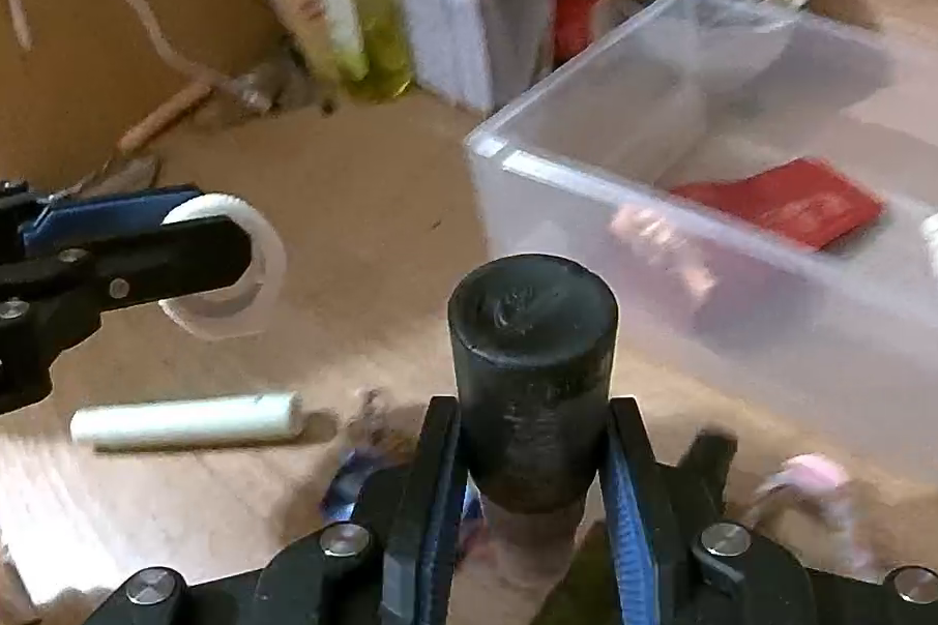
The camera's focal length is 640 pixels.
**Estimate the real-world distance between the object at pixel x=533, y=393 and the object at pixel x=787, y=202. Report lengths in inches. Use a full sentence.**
Measured point to point, the object at pixel x=533, y=393 and the object at pixel x=787, y=202 are 8.4 inches apart.

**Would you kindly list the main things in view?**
Clear bin, black cylindrical object, pale tube, white ring, red item, gripper fingers

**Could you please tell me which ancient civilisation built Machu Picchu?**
Machu Picchu was built by the Inca civilisation.

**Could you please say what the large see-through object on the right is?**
It is a clear plastic storage bin.

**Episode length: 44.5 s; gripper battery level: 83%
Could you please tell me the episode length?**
44.5 s

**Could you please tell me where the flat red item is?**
In the clear plastic bin

